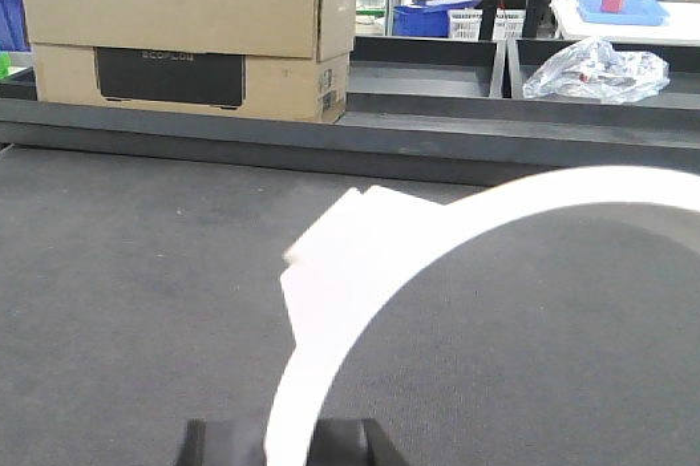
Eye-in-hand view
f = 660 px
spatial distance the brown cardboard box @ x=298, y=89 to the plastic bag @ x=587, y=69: 0.78m.
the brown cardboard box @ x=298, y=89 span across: 0.09m.
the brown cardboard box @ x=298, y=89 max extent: 0.50m.
